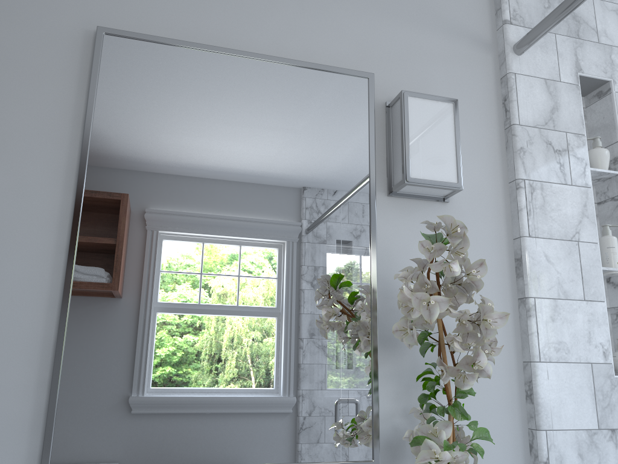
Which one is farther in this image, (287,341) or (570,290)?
(570,290)

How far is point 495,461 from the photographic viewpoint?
130cm

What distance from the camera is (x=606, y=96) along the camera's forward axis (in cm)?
482

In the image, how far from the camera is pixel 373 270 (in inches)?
50.9

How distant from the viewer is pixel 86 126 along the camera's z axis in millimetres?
1183

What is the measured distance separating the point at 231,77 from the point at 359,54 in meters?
0.38

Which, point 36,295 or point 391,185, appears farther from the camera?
point 391,185

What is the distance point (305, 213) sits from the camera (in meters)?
1.28

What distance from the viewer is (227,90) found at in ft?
4.26

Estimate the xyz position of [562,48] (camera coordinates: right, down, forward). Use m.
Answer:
(2.44, -1.76, 5.16)

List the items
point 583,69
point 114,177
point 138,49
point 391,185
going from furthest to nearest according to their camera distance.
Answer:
1. point 583,69
2. point 391,185
3. point 138,49
4. point 114,177

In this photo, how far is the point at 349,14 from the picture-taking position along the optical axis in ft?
4.86

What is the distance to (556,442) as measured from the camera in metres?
3.76

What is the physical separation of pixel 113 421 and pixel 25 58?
2.70ft

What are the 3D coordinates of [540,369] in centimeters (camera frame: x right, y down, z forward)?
(58, 34, 134)

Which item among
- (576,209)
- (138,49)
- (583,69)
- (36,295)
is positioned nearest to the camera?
(36,295)

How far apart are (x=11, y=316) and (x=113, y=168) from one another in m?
0.37

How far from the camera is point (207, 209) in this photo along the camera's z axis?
122cm

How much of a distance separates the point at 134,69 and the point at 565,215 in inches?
168

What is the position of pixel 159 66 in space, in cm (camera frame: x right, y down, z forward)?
(-35, -39, 127)

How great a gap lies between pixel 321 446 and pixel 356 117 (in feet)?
2.62

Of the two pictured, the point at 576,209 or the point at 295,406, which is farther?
the point at 576,209

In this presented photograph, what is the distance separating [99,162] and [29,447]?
59cm
